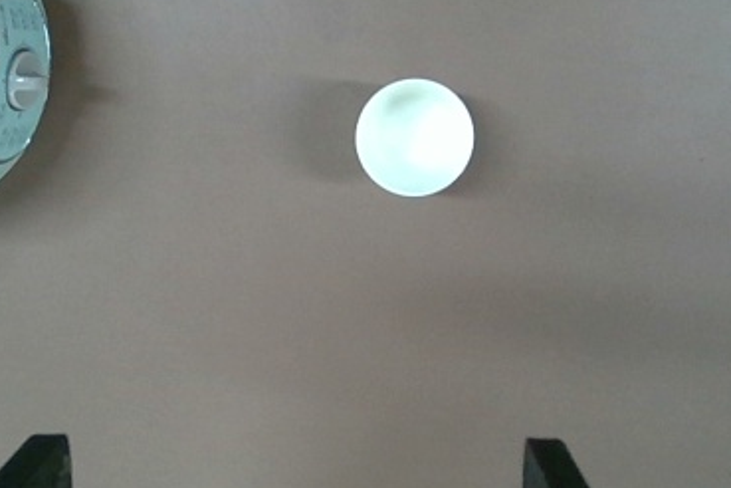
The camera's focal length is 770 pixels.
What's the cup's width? 7.6 centimeters.
